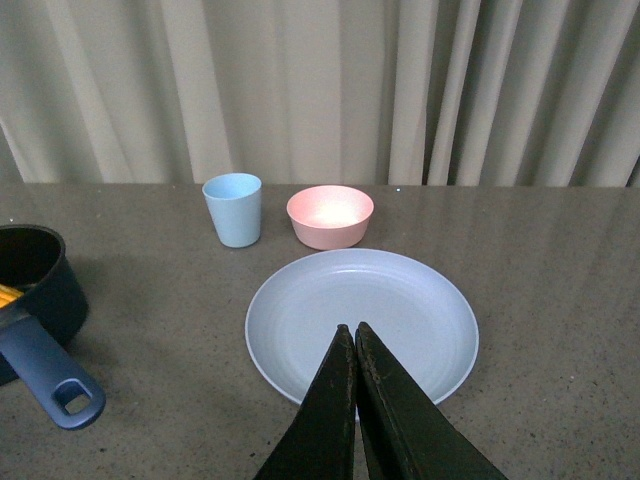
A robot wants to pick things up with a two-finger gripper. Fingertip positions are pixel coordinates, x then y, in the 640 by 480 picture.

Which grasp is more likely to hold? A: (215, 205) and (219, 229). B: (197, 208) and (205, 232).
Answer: A

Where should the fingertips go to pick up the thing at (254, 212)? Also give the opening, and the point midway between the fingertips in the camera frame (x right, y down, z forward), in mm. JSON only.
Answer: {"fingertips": [[201, 219], [268, 211]], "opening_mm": 86, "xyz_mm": [-112, -39, 525]}

